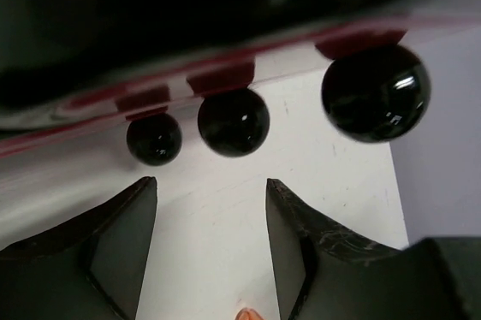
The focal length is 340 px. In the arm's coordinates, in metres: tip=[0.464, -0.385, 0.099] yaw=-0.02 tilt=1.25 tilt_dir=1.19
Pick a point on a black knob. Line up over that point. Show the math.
Black knob: at (376, 89)
Going straight down, the gripper lands at: (118, 194)
Offset right in the picture ≈ -0.015 m, after correcting for the viewing angle (in raw pixels, the point is right of the landing spot)
Offset up in the picture ≈ 0.019 m
Picture right, in the arm's axes = (cos(yaw), sin(yaw)) = (cos(-0.02), sin(-0.02)) = (1.000, -0.020)
Picture up, in the arm's axes = (-sin(yaw), cos(yaw)) = (0.020, 1.000)
Move = offset right · picture right + offset up · picture up = -0.015 · (1.000, -0.020) + 0.019 · (0.020, 1.000) = (-0.015, 0.019) m
Target = tip + move = (0.464, -0.385) + (-0.015, 0.019) = (0.449, -0.366) m
Distance to move = √((-0.015)² + 0.019²) = 0.024 m
Lined up to begin with (within 0.02 m)? 0.024 ≥ 0.02, so no
